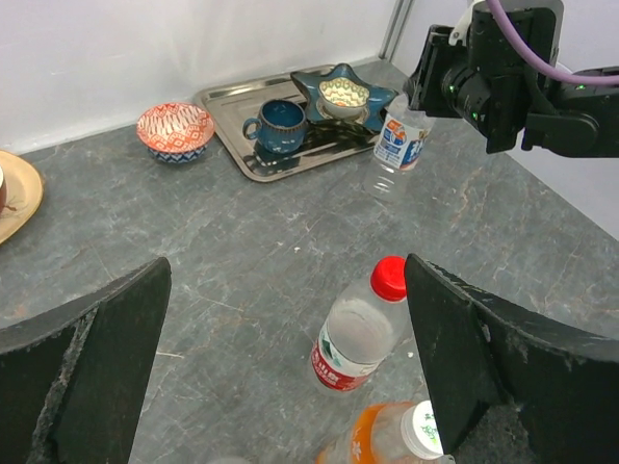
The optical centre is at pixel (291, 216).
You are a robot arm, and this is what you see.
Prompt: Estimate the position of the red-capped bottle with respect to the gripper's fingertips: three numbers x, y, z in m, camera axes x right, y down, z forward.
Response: (0.063, 0.065, 0.181)

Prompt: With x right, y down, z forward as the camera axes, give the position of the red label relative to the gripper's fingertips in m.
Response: (0.038, 0.141, 0.256)

